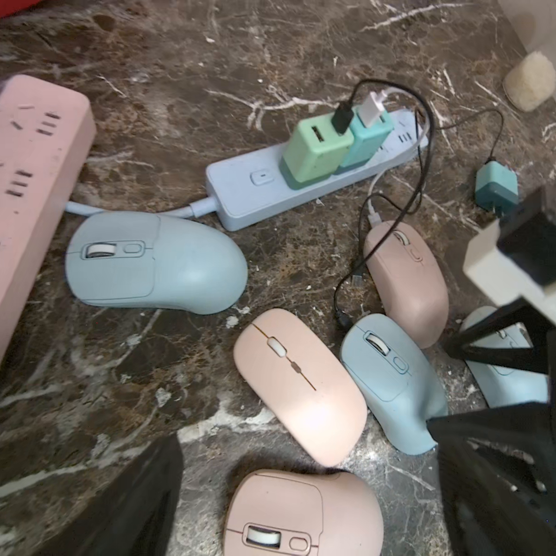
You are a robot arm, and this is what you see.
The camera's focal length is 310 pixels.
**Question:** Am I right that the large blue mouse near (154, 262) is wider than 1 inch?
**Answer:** yes

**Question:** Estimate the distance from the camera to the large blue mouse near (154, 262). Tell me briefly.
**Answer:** It's about 7.4 inches away.

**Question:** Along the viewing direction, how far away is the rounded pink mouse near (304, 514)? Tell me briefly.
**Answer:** Close to 7.2 inches.

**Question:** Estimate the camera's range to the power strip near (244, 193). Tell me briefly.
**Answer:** Its depth is about 9.1 inches.

